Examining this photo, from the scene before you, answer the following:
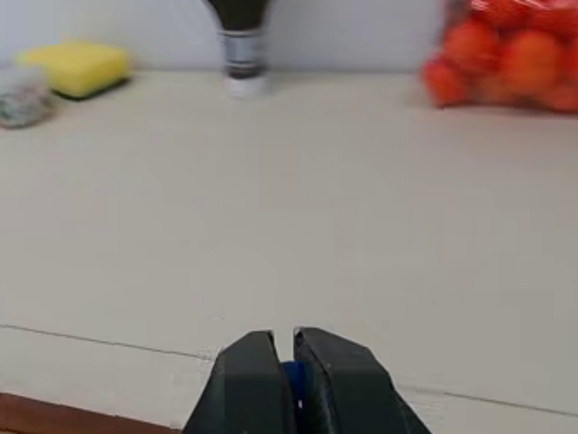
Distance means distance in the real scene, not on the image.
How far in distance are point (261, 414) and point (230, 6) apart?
528mm

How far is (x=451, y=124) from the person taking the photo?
0.528m

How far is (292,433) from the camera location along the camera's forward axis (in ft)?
0.230

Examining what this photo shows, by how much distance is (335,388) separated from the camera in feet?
0.256

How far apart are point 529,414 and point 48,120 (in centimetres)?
46.5

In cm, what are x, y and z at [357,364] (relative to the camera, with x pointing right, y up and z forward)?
(0.8, -1.8, 8.3)

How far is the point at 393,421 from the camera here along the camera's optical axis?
73 mm

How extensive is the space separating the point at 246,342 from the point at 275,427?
22 mm

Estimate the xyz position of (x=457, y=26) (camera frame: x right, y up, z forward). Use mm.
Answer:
(122, 139, 529)

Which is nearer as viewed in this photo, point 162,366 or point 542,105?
point 162,366

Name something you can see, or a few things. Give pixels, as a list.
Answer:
- tiny dark blue pushpin [294, 374]

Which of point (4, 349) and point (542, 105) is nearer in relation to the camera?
point (4, 349)

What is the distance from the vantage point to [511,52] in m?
0.513

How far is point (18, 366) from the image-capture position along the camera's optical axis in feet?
1.001

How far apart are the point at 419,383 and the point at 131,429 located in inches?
4.93

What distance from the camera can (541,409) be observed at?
279 millimetres

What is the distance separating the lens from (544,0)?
500 millimetres
